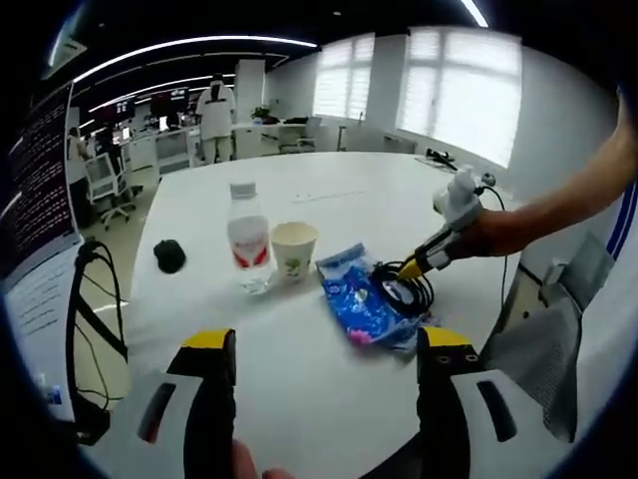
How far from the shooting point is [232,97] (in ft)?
6.965

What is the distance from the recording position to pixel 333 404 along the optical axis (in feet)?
0.621

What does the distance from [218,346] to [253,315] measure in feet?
0.718

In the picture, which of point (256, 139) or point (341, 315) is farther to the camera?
point (256, 139)

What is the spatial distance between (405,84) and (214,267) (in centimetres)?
343.7

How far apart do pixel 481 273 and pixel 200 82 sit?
6.896 metres

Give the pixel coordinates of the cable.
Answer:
(403, 287)

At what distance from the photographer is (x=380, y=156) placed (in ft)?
4.529

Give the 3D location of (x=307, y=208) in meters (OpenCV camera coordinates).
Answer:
(-0.050, -0.084, 0.582)

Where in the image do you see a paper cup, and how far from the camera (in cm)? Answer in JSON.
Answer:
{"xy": [294, 249], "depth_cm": 30.5}

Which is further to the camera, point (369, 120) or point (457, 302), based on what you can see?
point (369, 120)

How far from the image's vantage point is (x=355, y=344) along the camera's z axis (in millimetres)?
262

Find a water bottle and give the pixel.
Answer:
[246,249]

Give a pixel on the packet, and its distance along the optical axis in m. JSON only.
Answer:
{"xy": [361, 307], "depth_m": 0.288}

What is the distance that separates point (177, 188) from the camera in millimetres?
657

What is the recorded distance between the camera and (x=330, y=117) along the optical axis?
3969 mm

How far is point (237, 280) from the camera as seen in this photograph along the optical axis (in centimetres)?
33.5

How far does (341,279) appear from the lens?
1.075ft

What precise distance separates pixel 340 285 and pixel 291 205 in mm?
341

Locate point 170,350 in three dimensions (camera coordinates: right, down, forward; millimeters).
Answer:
(-215, 157, 204)

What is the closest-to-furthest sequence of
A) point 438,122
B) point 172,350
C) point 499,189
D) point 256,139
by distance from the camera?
point 172,350 < point 499,189 < point 438,122 < point 256,139
